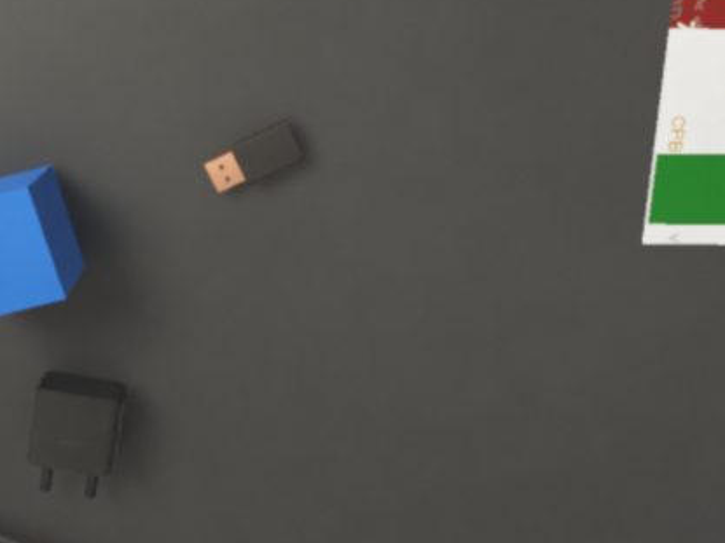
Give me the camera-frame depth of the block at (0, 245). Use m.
Around 0.360 m.
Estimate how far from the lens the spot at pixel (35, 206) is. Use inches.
The camera is 14.1 in from the spot at pixel (35, 206).
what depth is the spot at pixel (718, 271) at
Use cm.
Its depth is about 43.3 cm.
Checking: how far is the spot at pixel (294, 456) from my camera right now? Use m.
Somewhere near 0.440 m.
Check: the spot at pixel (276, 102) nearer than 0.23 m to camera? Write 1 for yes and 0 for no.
0
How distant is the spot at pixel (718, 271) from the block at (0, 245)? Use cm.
Around 28.7 cm, point to point.
